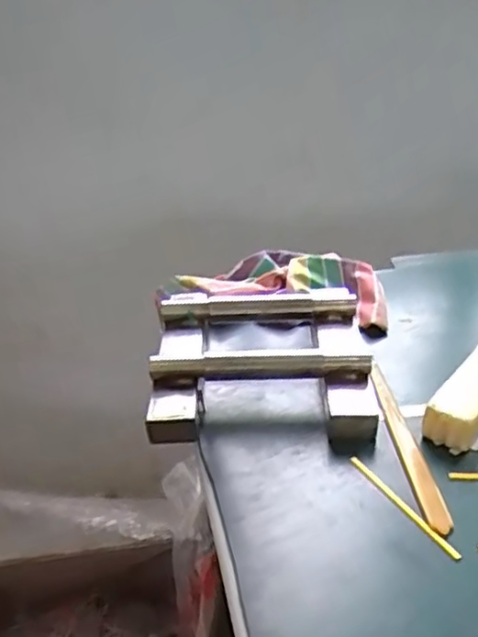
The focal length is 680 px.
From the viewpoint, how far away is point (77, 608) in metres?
1.015

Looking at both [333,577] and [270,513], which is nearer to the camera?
[333,577]

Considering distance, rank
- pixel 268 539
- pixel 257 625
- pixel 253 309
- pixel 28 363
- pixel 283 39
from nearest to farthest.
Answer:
1. pixel 257 625
2. pixel 268 539
3. pixel 253 309
4. pixel 283 39
5. pixel 28 363

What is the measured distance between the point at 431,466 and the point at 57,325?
3.445 ft

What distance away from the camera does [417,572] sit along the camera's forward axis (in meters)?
0.404

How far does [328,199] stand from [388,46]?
1.359ft

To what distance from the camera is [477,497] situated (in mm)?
456

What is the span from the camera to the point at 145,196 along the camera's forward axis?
1502 millimetres

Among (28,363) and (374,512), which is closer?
(374,512)

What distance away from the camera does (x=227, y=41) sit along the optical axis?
1214 millimetres

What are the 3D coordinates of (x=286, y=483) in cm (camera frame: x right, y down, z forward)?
(3.4, 11.9, 47.6)

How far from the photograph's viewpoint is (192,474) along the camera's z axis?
89.7 centimetres

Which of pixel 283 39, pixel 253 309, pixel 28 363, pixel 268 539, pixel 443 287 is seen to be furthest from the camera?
pixel 28 363

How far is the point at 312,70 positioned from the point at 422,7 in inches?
8.73

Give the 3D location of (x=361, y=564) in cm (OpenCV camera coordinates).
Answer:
(7.7, 15.4, 41.1)

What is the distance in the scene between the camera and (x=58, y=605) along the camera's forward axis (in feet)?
3.319

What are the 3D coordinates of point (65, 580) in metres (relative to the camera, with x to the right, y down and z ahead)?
(-0.230, 0.349, 0.887)

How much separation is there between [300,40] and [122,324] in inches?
25.24

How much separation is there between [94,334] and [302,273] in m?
0.788

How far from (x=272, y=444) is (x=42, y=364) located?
3.217 ft

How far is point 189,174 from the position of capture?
1.504m

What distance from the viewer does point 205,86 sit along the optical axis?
127.5 centimetres
